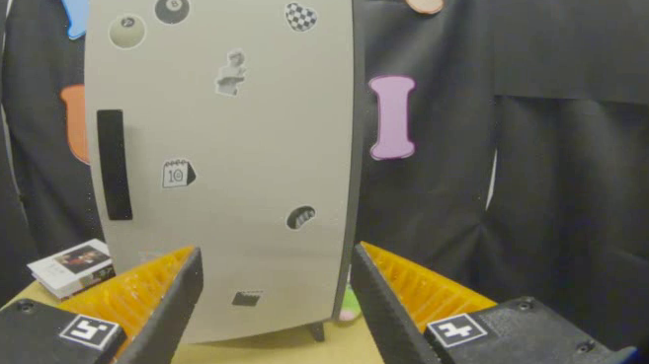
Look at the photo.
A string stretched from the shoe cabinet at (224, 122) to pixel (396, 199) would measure 835 millimetres.
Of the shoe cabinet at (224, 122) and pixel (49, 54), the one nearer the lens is the shoe cabinet at (224, 122).
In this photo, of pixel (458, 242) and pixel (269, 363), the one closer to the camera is pixel (269, 363).
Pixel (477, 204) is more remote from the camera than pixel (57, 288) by 625 millimetres.
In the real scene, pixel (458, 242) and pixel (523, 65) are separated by 767 millimetres, point to point.
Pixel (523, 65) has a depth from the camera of 860 millimetres.
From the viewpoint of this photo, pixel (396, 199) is 1078 millimetres away.
